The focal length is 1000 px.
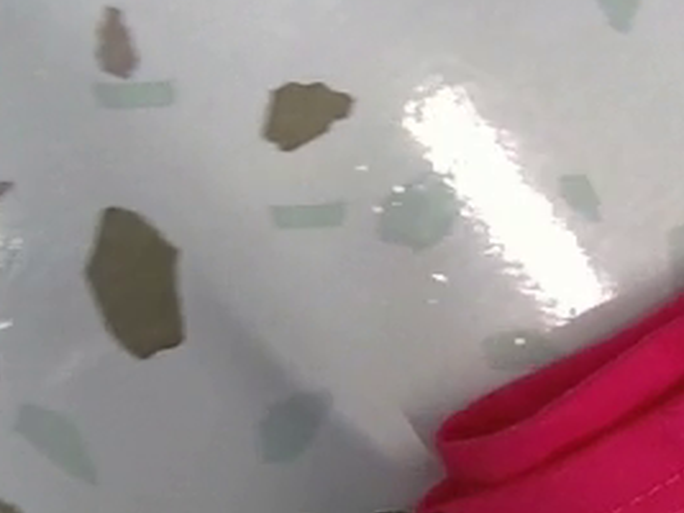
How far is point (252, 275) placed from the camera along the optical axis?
14.5 centimetres

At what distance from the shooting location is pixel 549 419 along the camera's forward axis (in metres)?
0.15

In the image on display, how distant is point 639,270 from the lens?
5.91 inches

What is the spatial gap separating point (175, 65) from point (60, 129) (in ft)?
0.06

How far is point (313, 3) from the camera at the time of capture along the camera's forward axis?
0.14 metres

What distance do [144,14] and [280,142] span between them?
24mm

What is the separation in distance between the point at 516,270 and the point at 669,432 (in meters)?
0.04

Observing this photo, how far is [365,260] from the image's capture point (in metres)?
0.15

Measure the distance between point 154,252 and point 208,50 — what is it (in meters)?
0.03

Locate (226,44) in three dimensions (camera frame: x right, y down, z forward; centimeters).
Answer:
(-1.5, -2.8, 14.0)

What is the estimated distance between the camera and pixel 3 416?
145mm

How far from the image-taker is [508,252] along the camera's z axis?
5.82 inches

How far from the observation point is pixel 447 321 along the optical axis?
0.15 m

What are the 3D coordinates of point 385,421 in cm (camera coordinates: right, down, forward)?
(0.7, 2.5, 15.0)

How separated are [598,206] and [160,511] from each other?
80 millimetres

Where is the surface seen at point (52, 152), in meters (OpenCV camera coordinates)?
(-0.038, -0.013, 0.140)

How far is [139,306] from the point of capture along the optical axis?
145mm
